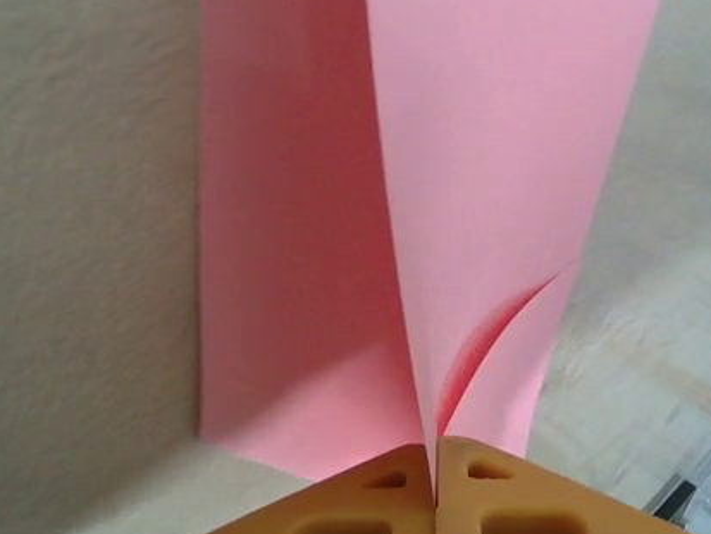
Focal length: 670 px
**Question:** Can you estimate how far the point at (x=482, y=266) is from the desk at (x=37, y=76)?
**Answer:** About 83 millimeters, straight-line.

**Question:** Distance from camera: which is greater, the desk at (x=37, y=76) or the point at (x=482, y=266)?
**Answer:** That's the point at (x=482, y=266).

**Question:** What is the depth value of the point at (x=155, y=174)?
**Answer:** About 70 millimeters from the camera.

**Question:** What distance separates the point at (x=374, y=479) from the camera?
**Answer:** 82 millimeters or so.

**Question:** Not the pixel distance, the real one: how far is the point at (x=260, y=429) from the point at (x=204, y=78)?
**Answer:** It comes to 53 millimeters.

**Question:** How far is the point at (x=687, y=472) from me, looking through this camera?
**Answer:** Around 511 millimeters.

